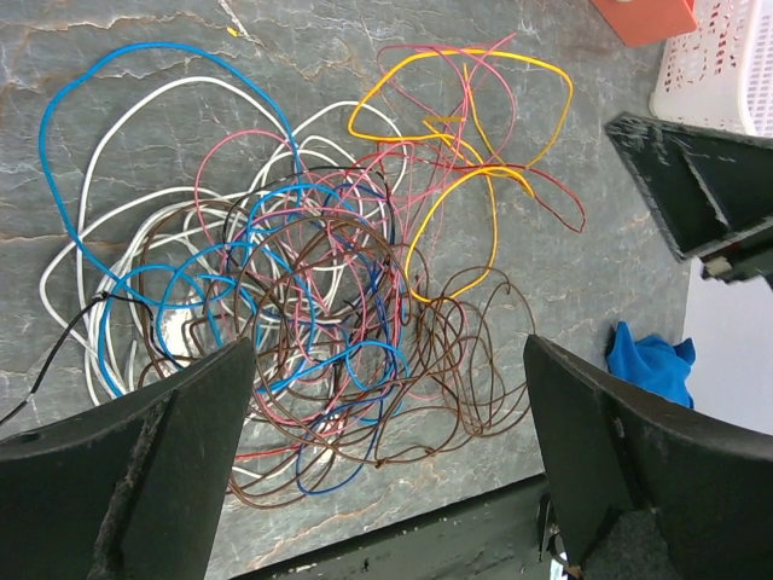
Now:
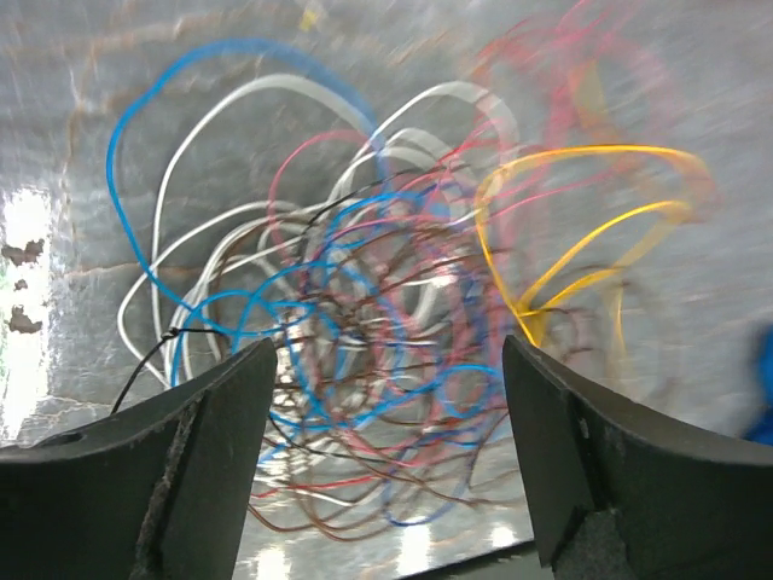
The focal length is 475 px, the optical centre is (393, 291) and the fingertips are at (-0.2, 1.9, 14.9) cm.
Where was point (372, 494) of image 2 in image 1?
[284, 469]
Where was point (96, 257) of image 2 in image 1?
[19, 227]
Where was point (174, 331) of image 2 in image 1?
[104, 295]
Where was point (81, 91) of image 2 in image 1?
[12, 68]
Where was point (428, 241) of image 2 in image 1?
[339, 231]
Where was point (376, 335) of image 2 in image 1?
[291, 314]
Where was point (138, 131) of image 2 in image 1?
[68, 112]
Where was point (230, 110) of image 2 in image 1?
[158, 103]
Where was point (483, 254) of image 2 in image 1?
[385, 247]
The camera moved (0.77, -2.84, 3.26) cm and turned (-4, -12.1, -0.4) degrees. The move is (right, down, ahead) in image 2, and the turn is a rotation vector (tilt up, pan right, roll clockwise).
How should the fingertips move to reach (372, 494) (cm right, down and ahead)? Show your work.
Same point in image 1: (284, 469)
Lens distortion: small
With the camera's turn undone = (284, 469) rotated by (4, 12.1, 0.4) degrees = (386, 428)
Disparity in y = 428 − 494 = -66 px
Pixels from centre = 428 − 291 = 137 px
Depth = (focal length × move down − pixels from centre × move ahead) / disparity = (475 × (-2.84) − 137 × 3.26) / (-66) = (-1349 − 446.62) / (-66) = -1795.62 / (-66) = 27.2 cm
Right of the camera = (x − centre x) × depth / focal length = (372 − 393) × 27.2 / 475 = -1.2 cm
Down from the camera = (y − centre y) × depth / focal length = (494 − 291) × 27.2 / 475 = 11.6 cm
From the fingertips = (right, down, depth) − fingertips = (-1.2, 11.6, 27.2) − (-0.2, 1.9, 14.9) = (-1.0, 9.7, 12.3) cm
Would the fingertips close on that exact spot? no
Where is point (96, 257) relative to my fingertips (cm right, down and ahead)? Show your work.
Same point in image 1: (19, 227)
Lens distortion: small
With the camera's turn undone = (19, 227) rotated by (4, 12.1, 0.4) degrees = (158, 201)
Disparity in x = 158 − 96 = 62 px
Pixels from centre = 158 − 393 = -235 px
Depth = (focal length × move right − pixels from centre × move ahead) / disparity = (475 × 0.77 − (-235) × 3.26) / 62 = (365.75 − (-766.1)) / 62 = 1131.85 / 62 = 18.3 cm
Right of the camera ≈ -11.7 cm
Down from the camera ≈ -1.3 cm
From the fingertips = (right, down, depth) − fingertips = (-11.7, -1.3, 18.3) − (-0.2, 1.9, 14.9) = (-11.5, -3.2, 3.4) cm
Would the fingertips close on that exact spot? no
